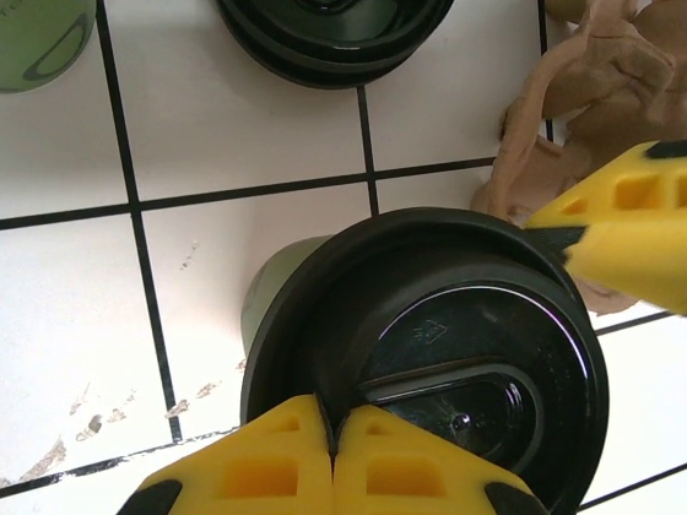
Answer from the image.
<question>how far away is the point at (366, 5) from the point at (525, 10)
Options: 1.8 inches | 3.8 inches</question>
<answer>3.8 inches</answer>
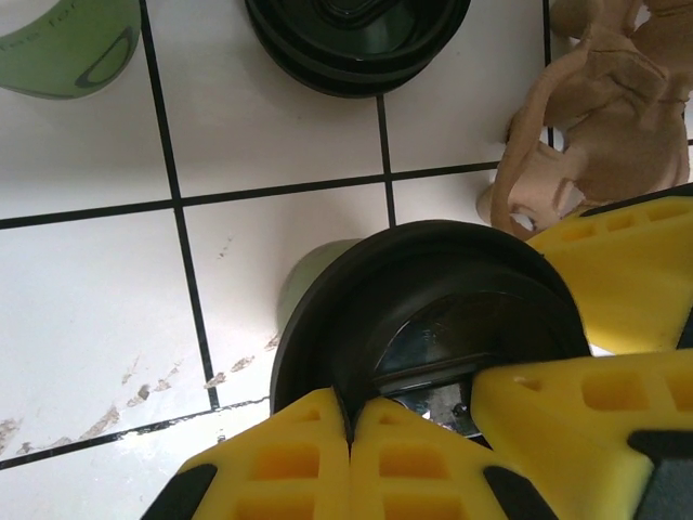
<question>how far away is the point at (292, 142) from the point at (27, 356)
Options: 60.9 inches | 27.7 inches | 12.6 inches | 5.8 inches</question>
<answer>5.8 inches</answer>
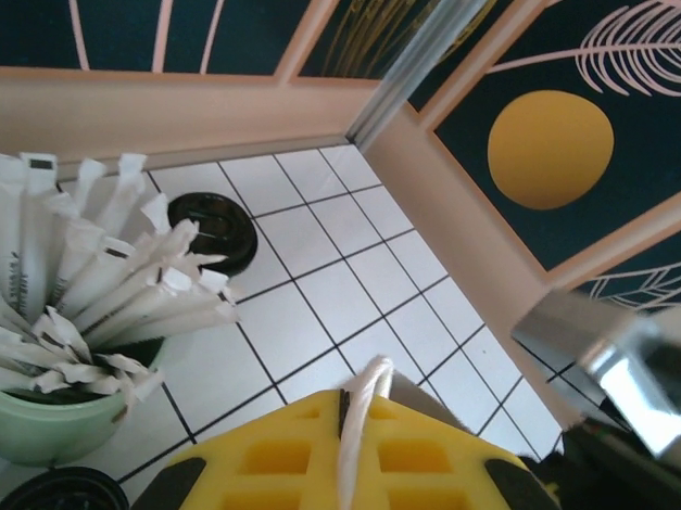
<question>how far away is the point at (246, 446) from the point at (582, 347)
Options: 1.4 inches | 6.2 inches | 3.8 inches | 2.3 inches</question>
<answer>3.8 inches</answer>
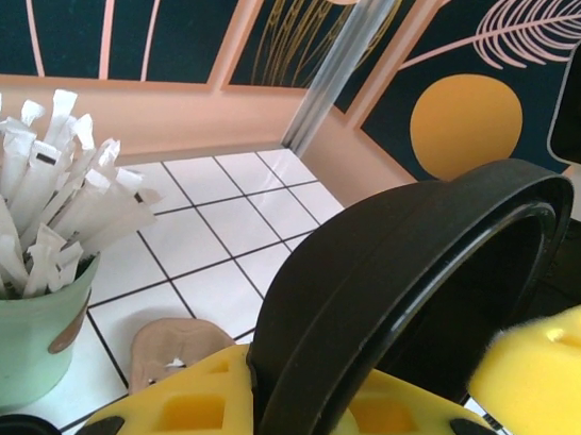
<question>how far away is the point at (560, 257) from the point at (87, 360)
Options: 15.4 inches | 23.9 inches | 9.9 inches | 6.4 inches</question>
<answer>15.4 inches</answer>
